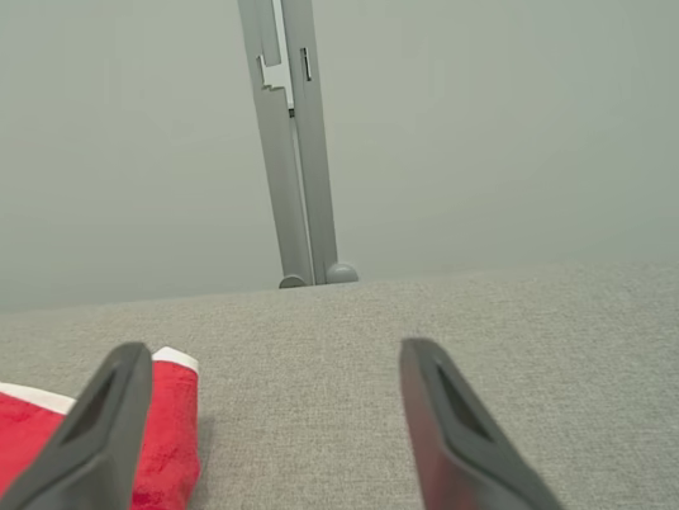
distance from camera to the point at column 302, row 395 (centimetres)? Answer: 33.4 centimetres.
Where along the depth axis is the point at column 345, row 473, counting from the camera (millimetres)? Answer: 276 millimetres from the camera.
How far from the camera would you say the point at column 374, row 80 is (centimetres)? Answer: The point at column 374, row 80 sits about 72.3 centimetres away.
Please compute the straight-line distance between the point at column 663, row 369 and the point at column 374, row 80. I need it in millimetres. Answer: Around 477 millimetres, point to point.
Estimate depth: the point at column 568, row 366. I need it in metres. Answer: Maybe 0.345 metres.
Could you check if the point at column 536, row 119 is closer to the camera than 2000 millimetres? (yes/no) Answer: yes
